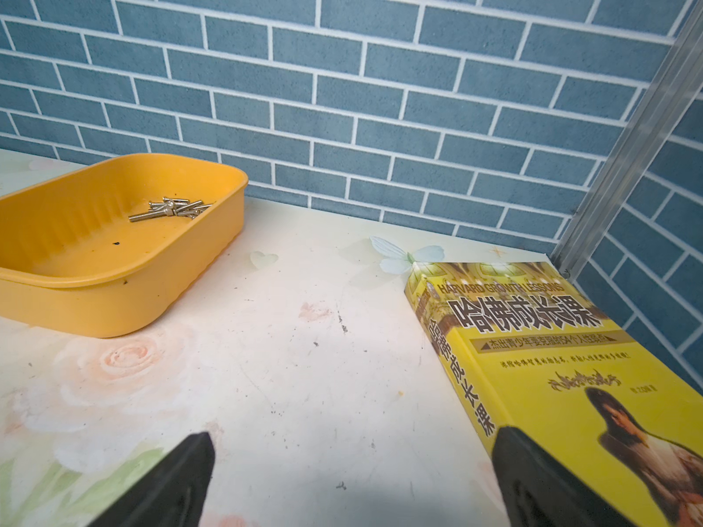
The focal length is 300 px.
the box floor at <79, 247> ↔ the point at <214, 320> distance (inches):
8
the point at <234, 276> ↔ the yellow book at <557, 365> distance (inches):
12
the box floor at <79, 247> depth from viewpoint (inches):
13
the point at <268, 35> to the point at <238, 391> straight line (inches):
16
the point at <268, 35> distance to camera (inches):
16
distance camera to the point at <230, 480> (inches):
7
the point at <33, 312> distance to camera (inches):
8
sensor-to-point at <234, 276> distance (inches):
13
